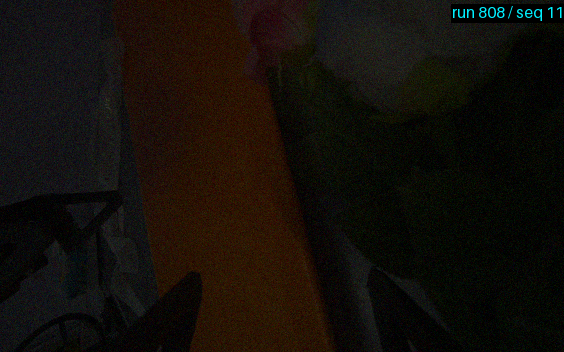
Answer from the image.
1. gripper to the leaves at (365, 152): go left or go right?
right
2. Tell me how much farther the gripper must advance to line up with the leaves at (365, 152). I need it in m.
0.028
